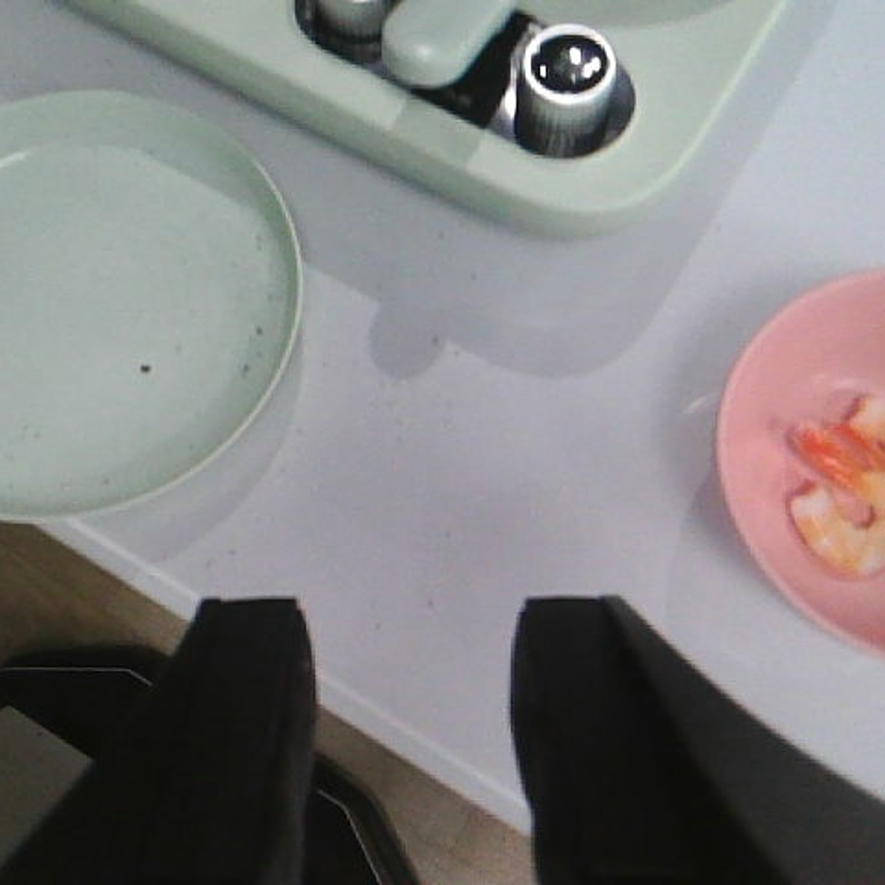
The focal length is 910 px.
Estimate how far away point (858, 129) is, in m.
0.385
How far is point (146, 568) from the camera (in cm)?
34.8
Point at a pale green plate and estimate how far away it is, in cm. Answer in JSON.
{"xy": [70, 290], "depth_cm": 37.9}
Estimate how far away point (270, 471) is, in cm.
35.5
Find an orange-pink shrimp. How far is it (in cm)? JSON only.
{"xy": [858, 548], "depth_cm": 32.3}
